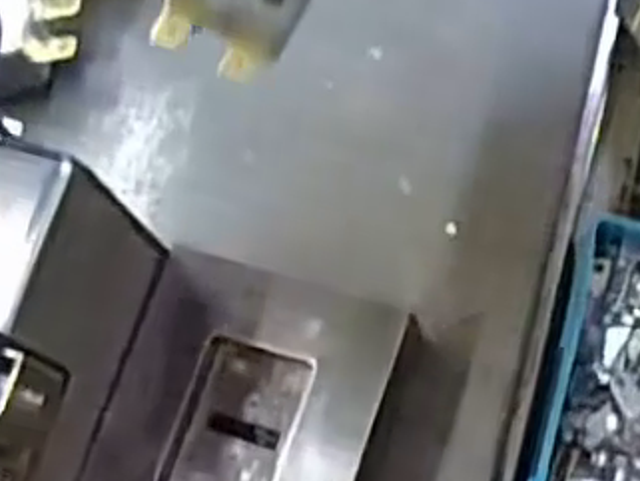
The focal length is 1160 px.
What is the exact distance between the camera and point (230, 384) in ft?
0.964

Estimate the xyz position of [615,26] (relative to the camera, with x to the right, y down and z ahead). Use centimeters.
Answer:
(8.6, -6.2, 33.6)

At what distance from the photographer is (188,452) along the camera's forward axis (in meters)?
0.290

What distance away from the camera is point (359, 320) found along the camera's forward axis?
11.19 inches

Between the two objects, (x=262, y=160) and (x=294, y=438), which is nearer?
(x=294, y=438)

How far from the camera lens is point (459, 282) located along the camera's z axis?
1.017 feet

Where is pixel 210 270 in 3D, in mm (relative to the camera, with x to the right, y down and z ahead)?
(-28, 8, 298)

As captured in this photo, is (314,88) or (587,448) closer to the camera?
(587,448)

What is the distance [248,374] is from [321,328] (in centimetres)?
2.4

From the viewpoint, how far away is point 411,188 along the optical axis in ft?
1.050

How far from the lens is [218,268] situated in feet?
0.974

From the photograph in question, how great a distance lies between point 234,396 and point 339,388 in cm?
3.0

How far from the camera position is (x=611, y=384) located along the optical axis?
308mm

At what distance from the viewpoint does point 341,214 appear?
322 mm

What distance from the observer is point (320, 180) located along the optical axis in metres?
0.326

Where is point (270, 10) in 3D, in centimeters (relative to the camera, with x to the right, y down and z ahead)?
(-1.0, -4.6, 23.5)

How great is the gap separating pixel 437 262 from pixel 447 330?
0.062 ft

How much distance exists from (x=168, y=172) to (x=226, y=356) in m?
0.067

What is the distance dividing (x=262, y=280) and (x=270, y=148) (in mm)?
53
